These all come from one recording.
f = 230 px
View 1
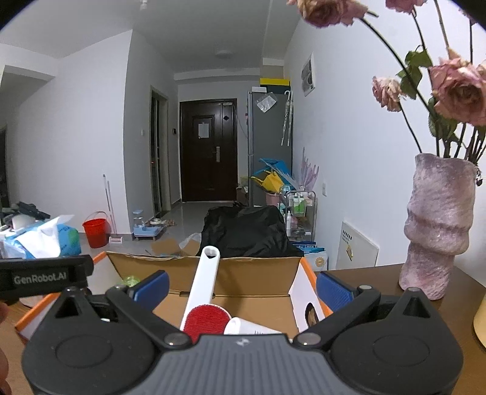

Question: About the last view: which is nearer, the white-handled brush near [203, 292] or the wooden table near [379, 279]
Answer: white-handled brush

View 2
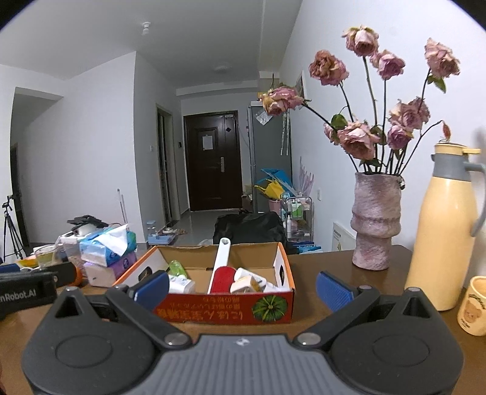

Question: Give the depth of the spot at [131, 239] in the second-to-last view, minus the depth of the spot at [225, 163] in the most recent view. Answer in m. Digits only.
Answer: -2.15

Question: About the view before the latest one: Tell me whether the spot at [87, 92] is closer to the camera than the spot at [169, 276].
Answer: No.

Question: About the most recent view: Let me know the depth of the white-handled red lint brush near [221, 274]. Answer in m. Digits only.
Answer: 0.44

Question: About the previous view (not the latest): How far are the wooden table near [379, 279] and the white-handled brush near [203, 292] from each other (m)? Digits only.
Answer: 0.33

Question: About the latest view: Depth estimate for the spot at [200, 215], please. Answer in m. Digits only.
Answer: 4.44

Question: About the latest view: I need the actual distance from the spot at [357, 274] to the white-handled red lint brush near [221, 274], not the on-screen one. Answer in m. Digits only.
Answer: 0.33

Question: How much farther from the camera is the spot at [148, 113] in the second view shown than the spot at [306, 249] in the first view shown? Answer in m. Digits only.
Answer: 1.22

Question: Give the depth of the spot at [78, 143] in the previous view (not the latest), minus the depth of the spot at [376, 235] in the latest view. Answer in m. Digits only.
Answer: 1.66

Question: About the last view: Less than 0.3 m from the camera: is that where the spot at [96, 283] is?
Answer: No.

